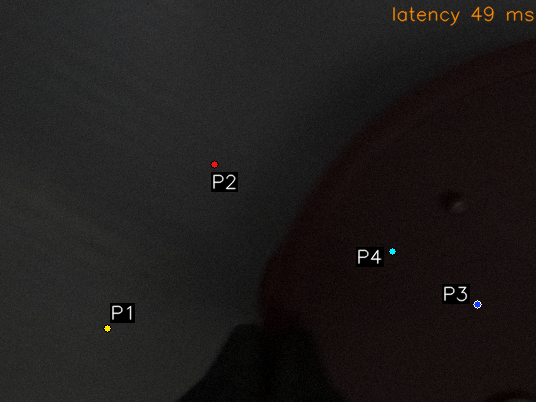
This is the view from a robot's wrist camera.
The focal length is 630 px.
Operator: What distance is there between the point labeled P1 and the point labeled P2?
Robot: They're about 2.0 in apart.
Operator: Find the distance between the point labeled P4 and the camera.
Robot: The point labeled P4 sits about 5.5 in away.
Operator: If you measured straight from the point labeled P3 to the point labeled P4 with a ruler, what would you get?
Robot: roughly 1.0 in
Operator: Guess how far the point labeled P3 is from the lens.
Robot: Looks like 5.7 in.
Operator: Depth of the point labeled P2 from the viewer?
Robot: 5.7 in, roughly.
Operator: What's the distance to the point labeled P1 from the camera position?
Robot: Roughly 6.1 in from the viewpoint.
